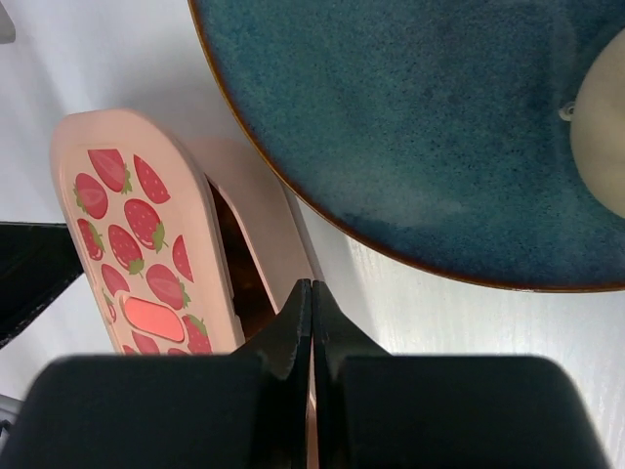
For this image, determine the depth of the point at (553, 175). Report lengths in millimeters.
~122 millimeters.
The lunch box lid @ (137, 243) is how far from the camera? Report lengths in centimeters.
~16 centimeters.
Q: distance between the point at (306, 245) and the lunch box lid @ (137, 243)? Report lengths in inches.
~3 inches.
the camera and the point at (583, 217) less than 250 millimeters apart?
Yes.
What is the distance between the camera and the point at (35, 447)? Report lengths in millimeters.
~30 millimeters.
